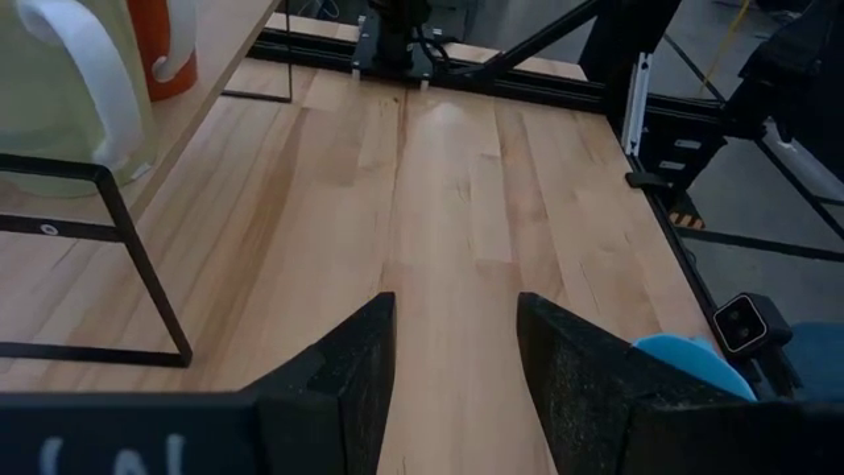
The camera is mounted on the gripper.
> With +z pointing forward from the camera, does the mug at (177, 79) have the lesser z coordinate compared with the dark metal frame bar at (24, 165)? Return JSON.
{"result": "no"}
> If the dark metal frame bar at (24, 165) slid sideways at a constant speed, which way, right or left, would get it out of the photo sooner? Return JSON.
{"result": "left"}
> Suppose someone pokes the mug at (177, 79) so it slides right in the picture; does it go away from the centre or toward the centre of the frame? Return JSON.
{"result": "toward the centre"}
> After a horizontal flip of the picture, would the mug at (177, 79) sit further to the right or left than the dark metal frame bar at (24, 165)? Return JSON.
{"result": "left"}
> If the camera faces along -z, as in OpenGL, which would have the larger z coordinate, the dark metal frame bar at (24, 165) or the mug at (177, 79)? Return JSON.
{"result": "the dark metal frame bar"}
